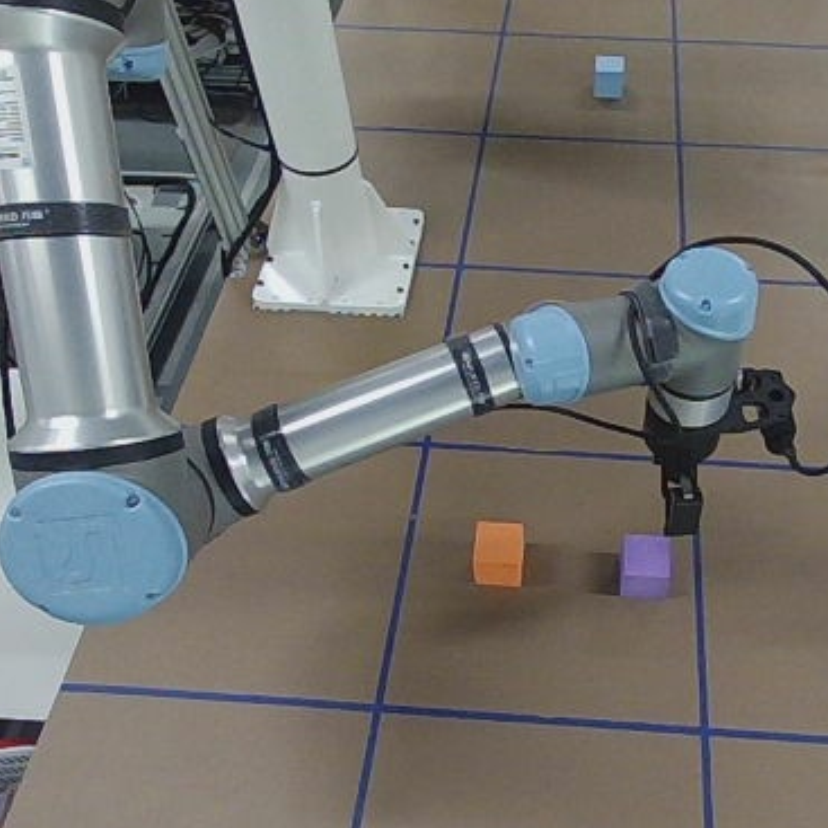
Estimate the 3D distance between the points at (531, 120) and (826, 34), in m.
0.78
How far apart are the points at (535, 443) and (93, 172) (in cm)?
77.1
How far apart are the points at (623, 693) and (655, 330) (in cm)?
54.8
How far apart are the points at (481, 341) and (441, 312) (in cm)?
68.1
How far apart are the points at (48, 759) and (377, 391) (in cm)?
64.3
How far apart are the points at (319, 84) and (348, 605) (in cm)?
72.4
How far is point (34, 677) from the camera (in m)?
1.44
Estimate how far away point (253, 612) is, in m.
1.09
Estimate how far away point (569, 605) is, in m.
1.10
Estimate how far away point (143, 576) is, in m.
0.58
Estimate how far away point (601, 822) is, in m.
0.94
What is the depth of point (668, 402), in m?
0.72
